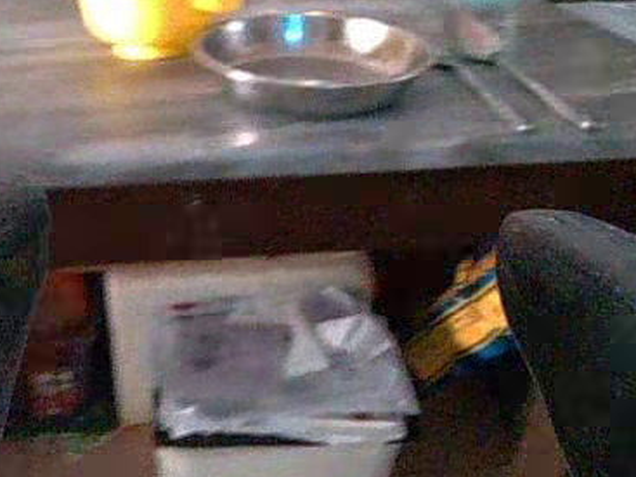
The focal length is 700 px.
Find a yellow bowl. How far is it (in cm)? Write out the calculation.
Position in the image: (149, 11)
Opposite edges: (80, 12), (233, 12)
Apparent span = 233 − 80 = 153 px
Physical span ≈ 11.5 cm
Distance = focal length × physical span / apparent span = 700 × 11.5 / 153 = 52.6 cm
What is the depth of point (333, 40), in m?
0.525
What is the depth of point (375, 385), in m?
0.855
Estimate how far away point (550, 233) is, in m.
0.091
